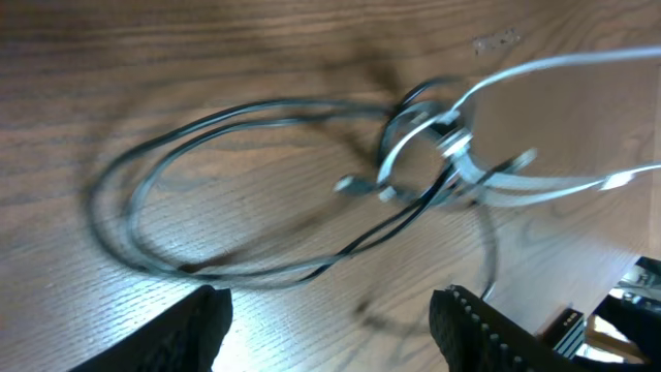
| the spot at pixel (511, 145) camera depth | 38.8 centimetres. |
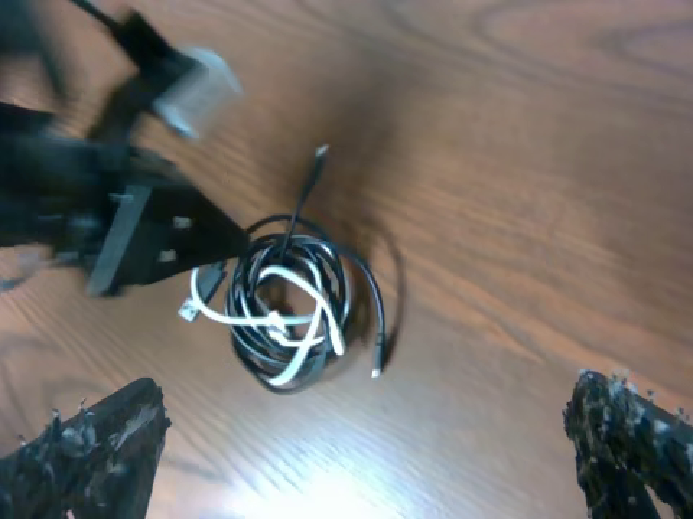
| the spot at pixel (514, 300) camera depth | 32.2 centimetres. |
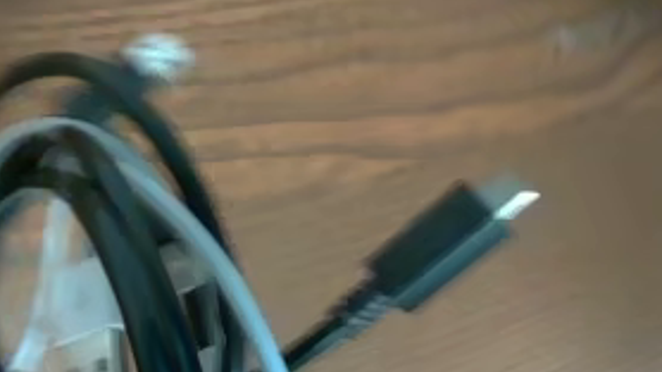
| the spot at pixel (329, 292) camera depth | 34.7 centimetres. |
